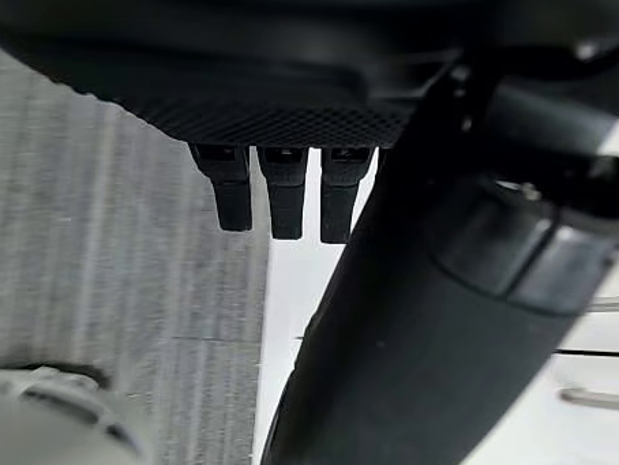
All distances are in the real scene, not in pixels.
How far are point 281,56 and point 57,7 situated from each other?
2.5 centimetres

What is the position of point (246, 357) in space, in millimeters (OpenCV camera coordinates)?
(-105, 209, 659)

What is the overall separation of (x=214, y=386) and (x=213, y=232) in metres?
0.25

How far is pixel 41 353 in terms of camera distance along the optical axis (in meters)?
0.51

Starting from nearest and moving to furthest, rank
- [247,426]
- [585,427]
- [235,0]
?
[235,0]
[585,427]
[247,426]

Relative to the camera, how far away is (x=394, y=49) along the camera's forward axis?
4.9 centimetres

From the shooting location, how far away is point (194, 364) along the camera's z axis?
612 mm

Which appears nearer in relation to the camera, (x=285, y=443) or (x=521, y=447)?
(x=285, y=443)

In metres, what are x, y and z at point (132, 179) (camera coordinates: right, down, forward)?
(-0.262, -0.078, 0.613)

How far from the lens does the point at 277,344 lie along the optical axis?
64.2 cm

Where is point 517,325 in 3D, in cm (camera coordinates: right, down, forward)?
(2.5, 1.1, 4.8)

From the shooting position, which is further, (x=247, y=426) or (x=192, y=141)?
(x=247, y=426)

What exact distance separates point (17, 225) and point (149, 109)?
564 mm

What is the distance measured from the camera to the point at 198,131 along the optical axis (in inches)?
3.48

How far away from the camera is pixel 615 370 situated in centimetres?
26.8

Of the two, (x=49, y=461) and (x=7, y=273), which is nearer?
(x=49, y=461)

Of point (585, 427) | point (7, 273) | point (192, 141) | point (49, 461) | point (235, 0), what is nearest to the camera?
point (235, 0)

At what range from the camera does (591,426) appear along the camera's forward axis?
273mm

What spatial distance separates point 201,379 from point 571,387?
49.9 centimetres

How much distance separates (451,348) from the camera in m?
0.05

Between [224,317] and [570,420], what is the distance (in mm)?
493

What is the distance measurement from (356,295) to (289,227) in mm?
130

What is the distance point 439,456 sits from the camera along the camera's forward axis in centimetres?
5.9
